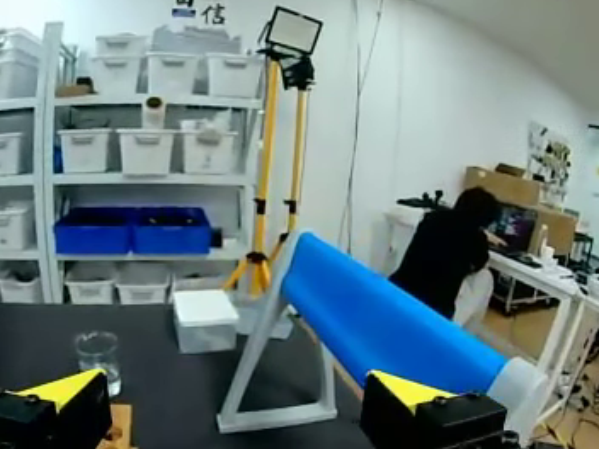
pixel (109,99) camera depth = 1.56 metres
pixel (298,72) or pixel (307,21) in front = Pixel (307,21)
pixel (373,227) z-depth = 2.90 metres
